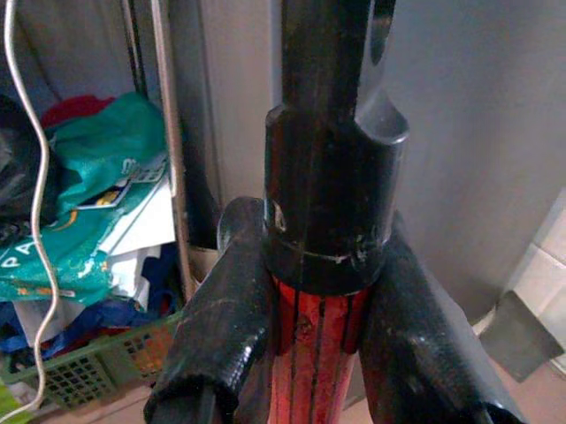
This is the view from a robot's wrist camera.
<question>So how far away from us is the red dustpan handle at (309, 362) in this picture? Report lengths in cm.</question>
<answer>Roughly 7.6 cm</answer>
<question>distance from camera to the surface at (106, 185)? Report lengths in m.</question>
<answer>Roughly 0.556 m</answer>
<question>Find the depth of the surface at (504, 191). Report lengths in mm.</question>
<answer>Roughly 536 mm</answer>
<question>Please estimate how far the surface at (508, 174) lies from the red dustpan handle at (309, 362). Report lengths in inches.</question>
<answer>Roughly 21.5 in</answer>
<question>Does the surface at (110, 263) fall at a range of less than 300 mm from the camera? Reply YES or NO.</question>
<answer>NO</answer>
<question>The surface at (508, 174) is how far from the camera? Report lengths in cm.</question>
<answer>Roughly 51.2 cm</answer>
